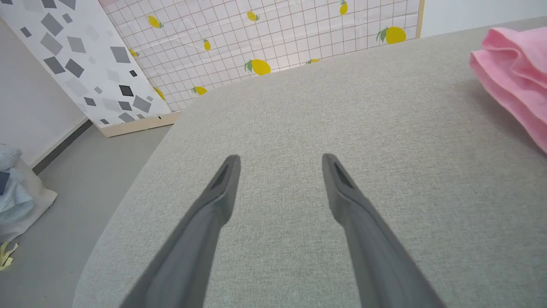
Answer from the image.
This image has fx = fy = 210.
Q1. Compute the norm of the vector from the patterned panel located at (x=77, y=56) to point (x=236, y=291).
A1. 136.2 centimeters

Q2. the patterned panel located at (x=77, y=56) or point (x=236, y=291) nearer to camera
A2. point (x=236, y=291)

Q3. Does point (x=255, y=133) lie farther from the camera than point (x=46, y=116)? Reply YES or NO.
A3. NO

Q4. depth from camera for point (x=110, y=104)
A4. 118.6 centimeters

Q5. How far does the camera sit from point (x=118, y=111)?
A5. 121.9 centimeters

